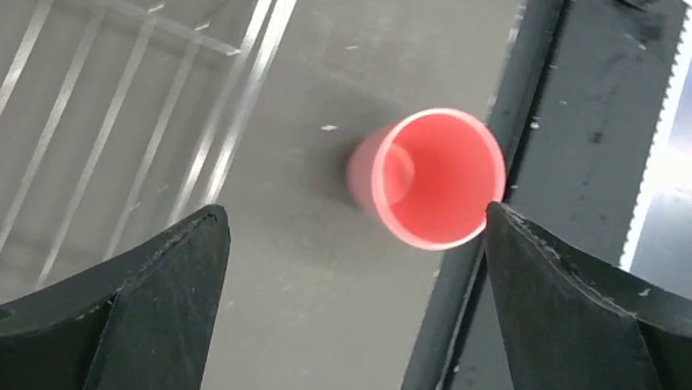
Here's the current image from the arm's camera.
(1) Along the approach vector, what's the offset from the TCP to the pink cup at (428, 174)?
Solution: Roughly 15.3 cm.
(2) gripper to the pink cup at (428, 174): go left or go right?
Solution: Right.
